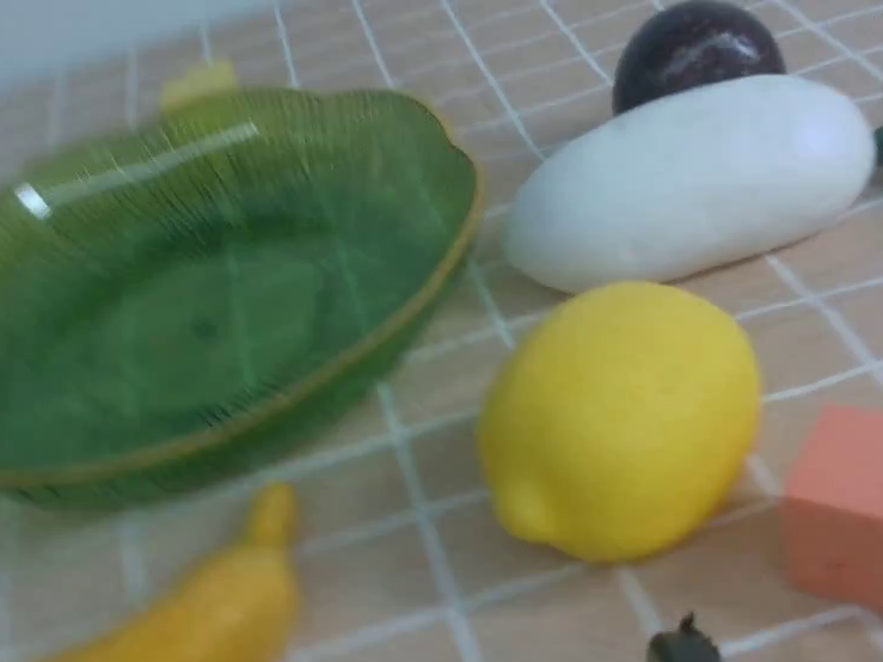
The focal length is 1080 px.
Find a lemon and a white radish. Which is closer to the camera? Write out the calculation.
Lemon: pixel (623, 420), depth ≈ 25.8 cm
White radish: pixel (688, 181), depth ≈ 35.3 cm
Comparison: 25.8 < 35.3
Closer: lemon
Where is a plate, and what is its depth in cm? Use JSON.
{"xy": [166, 299], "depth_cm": 47.0}
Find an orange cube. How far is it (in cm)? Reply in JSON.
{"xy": [882, 509], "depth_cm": 24.1}
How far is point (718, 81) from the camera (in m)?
0.387
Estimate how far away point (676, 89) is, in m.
0.393
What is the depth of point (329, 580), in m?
0.323
